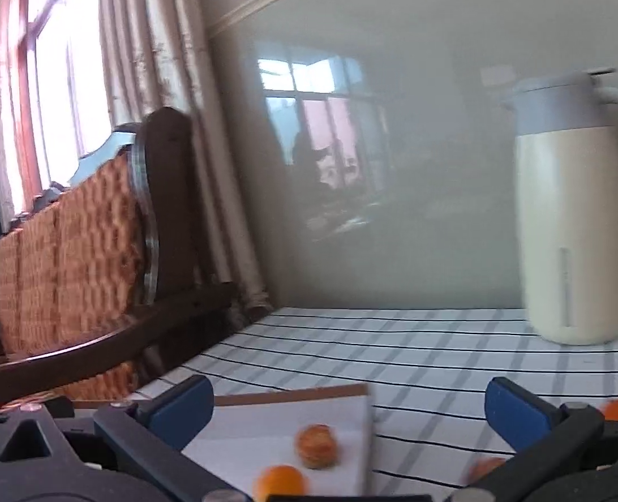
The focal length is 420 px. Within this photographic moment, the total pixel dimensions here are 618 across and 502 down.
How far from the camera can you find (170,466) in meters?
0.06

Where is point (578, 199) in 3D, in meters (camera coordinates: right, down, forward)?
(0.245, -0.052, 0.329)

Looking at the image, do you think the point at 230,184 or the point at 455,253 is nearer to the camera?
the point at 455,253

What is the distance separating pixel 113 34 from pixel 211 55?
275 mm

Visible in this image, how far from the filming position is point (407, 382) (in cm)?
38.8

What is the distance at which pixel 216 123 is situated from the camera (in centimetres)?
73.4

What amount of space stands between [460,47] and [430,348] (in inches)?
15.26

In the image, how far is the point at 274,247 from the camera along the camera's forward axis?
76.5 centimetres

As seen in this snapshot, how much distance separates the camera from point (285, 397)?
33.2 centimetres

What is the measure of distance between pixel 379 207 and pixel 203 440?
1.346 ft

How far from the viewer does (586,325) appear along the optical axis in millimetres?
342

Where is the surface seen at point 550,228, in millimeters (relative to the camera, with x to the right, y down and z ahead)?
(226, -25, 352)

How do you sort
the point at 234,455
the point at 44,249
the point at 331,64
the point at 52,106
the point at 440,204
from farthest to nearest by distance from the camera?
1. the point at 52,106
2. the point at 44,249
3. the point at 331,64
4. the point at 440,204
5. the point at 234,455

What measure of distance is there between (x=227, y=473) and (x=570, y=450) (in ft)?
0.98

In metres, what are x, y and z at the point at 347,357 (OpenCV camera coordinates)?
(0.044, 0.123, 0.479)

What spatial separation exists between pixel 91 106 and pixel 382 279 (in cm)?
122.0

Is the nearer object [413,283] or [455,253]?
[455,253]

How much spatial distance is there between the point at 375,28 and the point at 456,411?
51.9 centimetres

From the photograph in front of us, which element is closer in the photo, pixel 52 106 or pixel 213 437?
pixel 213 437

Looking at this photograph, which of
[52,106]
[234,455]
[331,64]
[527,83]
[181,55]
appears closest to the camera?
[234,455]

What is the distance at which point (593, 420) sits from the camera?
68 millimetres

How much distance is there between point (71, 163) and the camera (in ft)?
4.78

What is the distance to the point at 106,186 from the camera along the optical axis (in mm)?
755
